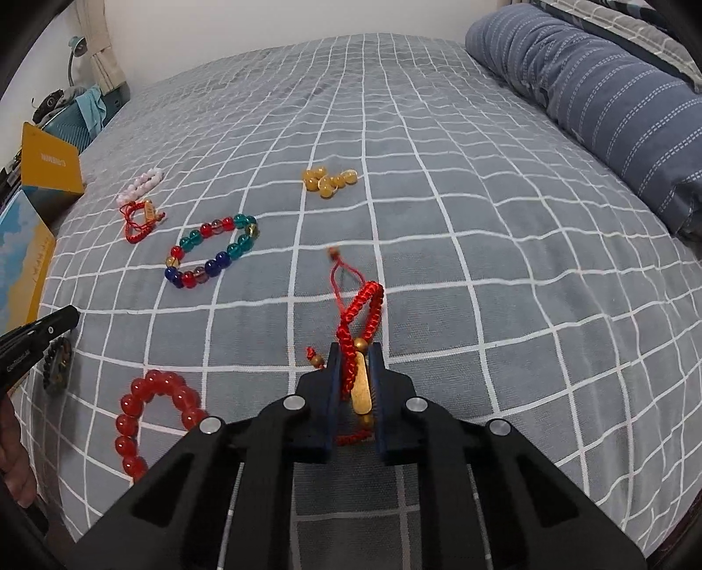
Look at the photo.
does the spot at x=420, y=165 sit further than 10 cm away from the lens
yes

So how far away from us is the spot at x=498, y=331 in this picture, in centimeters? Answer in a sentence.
Looking through the camera, the spot at x=498, y=331 is about 12.9 cm away.

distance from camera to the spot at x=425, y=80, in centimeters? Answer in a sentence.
From the viewpoint of this photo, the spot at x=425, y=80 is 45.1 cm away.

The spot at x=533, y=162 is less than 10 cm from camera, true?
no

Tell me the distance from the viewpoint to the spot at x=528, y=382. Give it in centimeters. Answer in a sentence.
The estimated depth of the spot at x=528, y=382 from the camera is 11.2 cm.

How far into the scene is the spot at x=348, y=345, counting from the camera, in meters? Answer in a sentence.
The depth of the spot at x=348, y=345 is 0.112 m.

